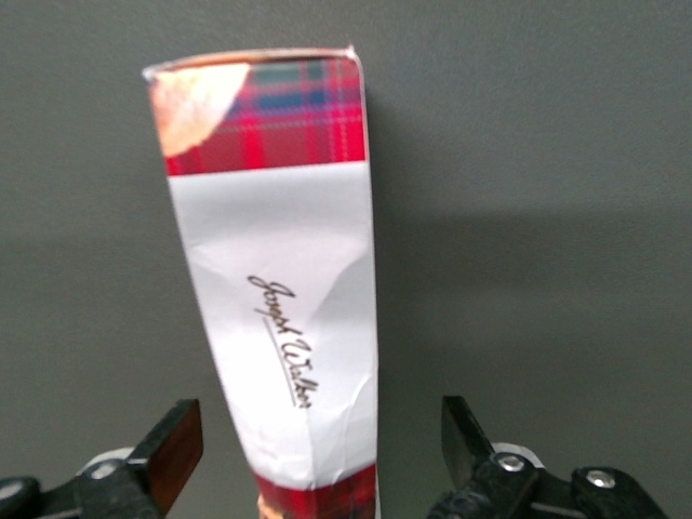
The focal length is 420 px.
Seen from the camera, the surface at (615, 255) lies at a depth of 6.5 inches.
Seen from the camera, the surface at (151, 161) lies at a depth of 6.3 inches.
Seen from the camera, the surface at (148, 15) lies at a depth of 5.6 inches.
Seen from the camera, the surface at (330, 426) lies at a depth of 3.7 inches.
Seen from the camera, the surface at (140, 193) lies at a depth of 6.4 inches.
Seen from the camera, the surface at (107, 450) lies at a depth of 8.2 inches.
